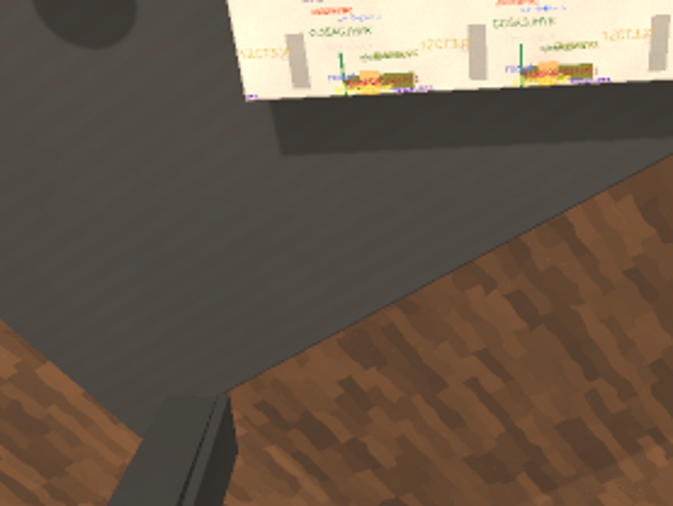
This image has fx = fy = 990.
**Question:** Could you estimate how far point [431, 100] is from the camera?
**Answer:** It's 38.1 cm away.

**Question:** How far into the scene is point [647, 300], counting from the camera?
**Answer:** 151.9 cm or so.

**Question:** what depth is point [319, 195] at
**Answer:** Approximately 41.0 cm.

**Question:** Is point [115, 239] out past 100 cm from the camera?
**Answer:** no

